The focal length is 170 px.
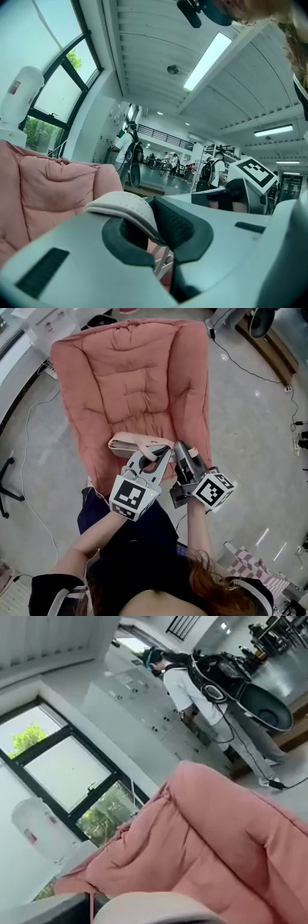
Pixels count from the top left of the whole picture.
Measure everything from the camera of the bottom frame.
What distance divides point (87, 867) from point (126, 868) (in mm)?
159

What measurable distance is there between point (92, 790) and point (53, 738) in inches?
32.39

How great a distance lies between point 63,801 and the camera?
5.461ft

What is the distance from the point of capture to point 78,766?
78.13 inches

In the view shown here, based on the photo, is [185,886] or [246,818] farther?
[185,886]

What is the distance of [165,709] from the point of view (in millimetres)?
2114

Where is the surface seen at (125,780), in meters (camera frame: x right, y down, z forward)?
(-0.362, 0.128, 2.259)

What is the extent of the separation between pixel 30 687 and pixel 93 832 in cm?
202.2

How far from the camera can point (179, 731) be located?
203.5cm

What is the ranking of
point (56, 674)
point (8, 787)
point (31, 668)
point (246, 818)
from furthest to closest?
1. point (56, 674)
2. point (31, 668)
3. point (8, 787)
4. point (246, 818)

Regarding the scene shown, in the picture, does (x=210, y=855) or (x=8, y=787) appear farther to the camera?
(x=8, y=787)

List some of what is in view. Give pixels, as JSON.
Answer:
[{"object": "pink cushion", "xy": [283, 855]}]

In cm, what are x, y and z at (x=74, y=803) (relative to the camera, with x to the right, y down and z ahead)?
(-84.2, 34.5, 172.5)

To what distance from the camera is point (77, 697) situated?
2.090 metres

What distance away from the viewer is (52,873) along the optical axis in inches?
50.84

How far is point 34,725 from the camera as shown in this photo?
194.2 cm

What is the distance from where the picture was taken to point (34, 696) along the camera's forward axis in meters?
2.022

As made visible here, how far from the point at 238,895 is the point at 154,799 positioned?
379mm
